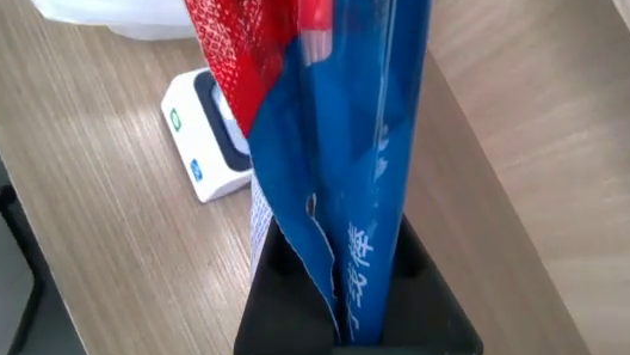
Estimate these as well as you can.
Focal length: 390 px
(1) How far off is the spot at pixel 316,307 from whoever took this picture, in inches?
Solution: 3.3
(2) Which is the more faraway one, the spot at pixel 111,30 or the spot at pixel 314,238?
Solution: spot at pixel 111,30
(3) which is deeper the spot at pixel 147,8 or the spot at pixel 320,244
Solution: spot at pixel 147,8
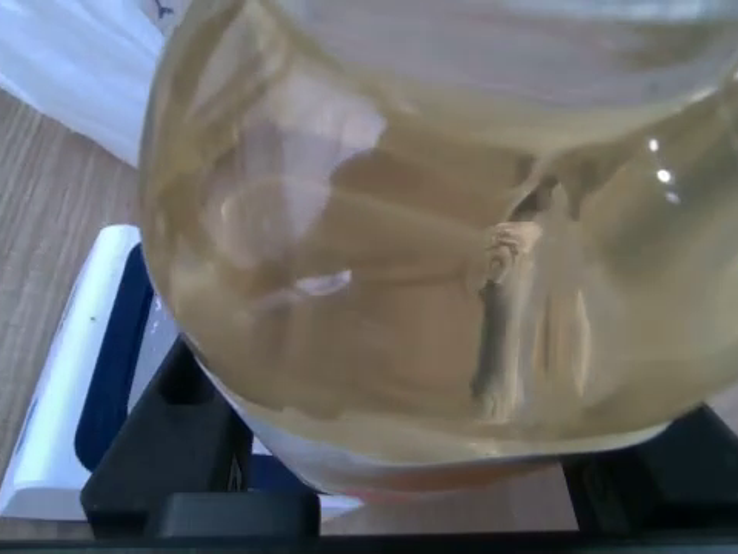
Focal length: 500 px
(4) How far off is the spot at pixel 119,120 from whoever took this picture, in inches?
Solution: 8.6
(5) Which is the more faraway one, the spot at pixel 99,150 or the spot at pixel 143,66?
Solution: spot at pixel 99,150
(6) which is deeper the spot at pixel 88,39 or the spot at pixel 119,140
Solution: spot at pixel 119,140
